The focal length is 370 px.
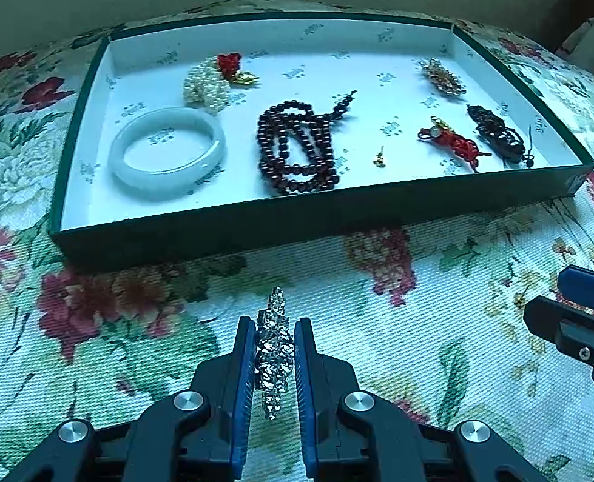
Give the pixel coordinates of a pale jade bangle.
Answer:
(168, 151)

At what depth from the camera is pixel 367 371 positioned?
147mm

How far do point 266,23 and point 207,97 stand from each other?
0.110 metres

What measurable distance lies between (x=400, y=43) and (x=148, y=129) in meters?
0.252

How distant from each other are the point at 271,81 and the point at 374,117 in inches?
3.24

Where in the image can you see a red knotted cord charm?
[452,142]

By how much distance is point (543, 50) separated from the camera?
47.1 cm

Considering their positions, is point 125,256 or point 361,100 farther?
point 361,100

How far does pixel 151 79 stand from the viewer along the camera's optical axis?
259 millimetres

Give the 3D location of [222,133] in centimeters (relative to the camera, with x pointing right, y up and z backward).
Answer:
(-4.4, 6.4, -21.2)

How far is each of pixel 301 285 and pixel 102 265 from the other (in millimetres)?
92

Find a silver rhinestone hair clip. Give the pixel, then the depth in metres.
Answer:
(274,353), 0.115 metres

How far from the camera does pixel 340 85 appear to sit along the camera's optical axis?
0.268 m

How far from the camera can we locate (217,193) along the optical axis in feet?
0.634

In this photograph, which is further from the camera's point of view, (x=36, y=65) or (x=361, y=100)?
(x=36, y=65)

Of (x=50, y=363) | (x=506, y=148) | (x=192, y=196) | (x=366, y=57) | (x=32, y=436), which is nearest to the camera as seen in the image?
(x=32, y=436)

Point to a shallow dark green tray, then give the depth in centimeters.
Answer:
(324, 217), 16.8 centimeters

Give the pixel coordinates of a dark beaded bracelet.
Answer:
(497, 133)

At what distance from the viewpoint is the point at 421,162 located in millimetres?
224

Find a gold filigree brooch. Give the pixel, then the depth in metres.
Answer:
(443, 76), 0.276 metres

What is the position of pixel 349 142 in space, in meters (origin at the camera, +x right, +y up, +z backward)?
(0.033, 0.062, -0.228)

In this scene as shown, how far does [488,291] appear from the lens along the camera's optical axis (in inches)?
6.86

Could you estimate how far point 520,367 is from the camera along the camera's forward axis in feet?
0.494
